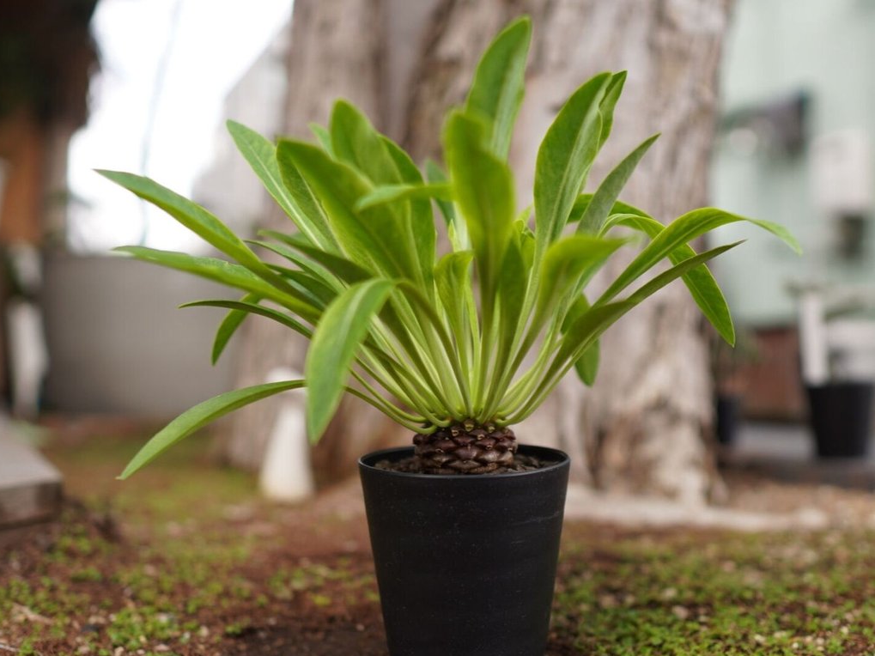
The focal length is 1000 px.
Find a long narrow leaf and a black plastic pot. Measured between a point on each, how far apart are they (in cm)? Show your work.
Long narrow leaf: pixel (220, 274), depth ≈ 51.2 cm
Black plastic pot: pixel (466, 575), depth ≈ 55.5 cm
Gap in the image plane ≈ 20.5 cm
Depth gap = 55.5 − 51.2 = 4.3 cm
Total distance = √(gap in the image plane² + depth gap²) = √(20.5² + 4.3²) = 20.9 cm
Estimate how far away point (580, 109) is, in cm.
52.8
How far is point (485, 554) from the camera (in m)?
0.554
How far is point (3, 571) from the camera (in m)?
0.739
